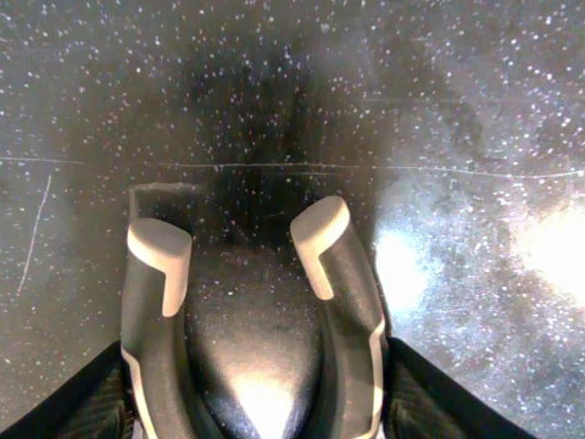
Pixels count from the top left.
Measured from the camera, the handles located at 159,281 are 7.6 centimetres away.
Straight-line distance, the handles located at 159,281 to the surface at 447,28: 7.6 centimetres.
The camera depth at the surface at 491,227 is 9.6 centimetres.
The distance from the camera to the surface at 372,344 is 8.1 centimetres.
The actual distance between the surface at 211,273 and the surface at 139,221 is close to 2.0 centimetres.
As the crow flies, the surface at 579,223 to the surface at 491,227 is 2.1 centimetres.
